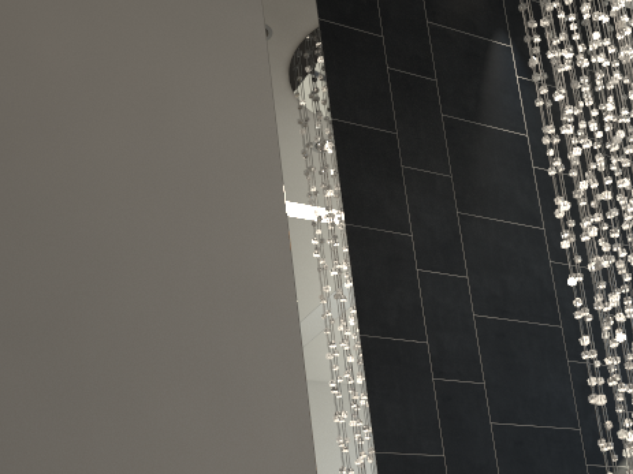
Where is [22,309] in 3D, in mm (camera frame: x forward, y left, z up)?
(4674, 1107, -290)

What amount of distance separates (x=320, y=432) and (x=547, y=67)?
2.83 metres

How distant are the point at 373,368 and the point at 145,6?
6.17 feet

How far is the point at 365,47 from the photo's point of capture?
620cm

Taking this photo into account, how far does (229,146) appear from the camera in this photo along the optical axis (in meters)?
5.50

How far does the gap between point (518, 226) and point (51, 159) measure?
2375 millimetres

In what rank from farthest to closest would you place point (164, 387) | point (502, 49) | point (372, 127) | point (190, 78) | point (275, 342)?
1. point (502, 49)
2. point (372, 127)
3. point (190, 78)
4. point (275, 342)
5. point (164, 387)

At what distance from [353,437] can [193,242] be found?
1065 millimetres

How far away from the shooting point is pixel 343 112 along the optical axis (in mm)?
5923

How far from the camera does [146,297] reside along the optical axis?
495cm

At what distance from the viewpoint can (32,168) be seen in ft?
16.4

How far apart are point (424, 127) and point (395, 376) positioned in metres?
1.42

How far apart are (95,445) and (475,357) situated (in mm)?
1937

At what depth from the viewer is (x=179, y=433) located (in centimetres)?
472

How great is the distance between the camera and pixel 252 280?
5.22m

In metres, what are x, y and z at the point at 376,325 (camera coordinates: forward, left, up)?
(5.42, -0.27, -0.40)

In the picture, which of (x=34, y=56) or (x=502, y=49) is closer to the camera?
(x=34, y=56)

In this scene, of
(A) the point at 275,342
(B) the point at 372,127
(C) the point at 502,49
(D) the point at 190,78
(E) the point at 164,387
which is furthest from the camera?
(C) the point at 502,49

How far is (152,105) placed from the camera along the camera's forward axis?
541cm

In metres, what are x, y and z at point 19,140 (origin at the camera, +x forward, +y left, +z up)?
(5.02, 1.16, 0.35)

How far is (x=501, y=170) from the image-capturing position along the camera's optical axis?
627 cm

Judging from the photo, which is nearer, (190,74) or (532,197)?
(190,74)

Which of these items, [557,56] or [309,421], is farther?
[557,56]
